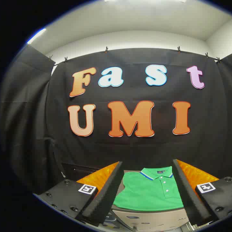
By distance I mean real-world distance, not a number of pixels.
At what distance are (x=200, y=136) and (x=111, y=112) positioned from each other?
81.2 centimetres

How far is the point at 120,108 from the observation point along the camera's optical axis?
823mm

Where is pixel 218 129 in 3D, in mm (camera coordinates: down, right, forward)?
(154, 938, 600)

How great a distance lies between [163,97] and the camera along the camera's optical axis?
0.754m

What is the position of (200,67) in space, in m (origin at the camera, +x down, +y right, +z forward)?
(-0.615, 0.811, 0.686)

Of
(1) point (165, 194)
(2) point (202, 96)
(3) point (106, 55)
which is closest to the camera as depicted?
(1) point (165, 194)

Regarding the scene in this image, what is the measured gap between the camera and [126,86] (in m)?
0.831

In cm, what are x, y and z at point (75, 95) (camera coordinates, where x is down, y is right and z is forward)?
(-21.7, -40.2, 92.7)

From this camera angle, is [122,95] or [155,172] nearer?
[155,172]

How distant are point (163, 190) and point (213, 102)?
3.150 feet

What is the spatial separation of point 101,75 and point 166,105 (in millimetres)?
666

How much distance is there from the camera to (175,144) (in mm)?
718

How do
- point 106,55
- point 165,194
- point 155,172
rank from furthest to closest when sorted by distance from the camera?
point 106,55 > point 155,172 > point 165,194

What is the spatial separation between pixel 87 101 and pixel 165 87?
0.689m

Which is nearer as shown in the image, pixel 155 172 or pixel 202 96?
pixel 155 172

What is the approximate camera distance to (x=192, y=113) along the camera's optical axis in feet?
2.270

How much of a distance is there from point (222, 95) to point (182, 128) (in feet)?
2.092

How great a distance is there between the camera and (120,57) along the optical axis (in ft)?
2.872

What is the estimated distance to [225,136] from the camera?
1.861 ft

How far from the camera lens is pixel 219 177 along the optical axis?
485mm

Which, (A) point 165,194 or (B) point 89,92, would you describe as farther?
(B) point 89,92

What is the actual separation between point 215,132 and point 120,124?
88.8 centimetres

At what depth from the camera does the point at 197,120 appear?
0.677 meters
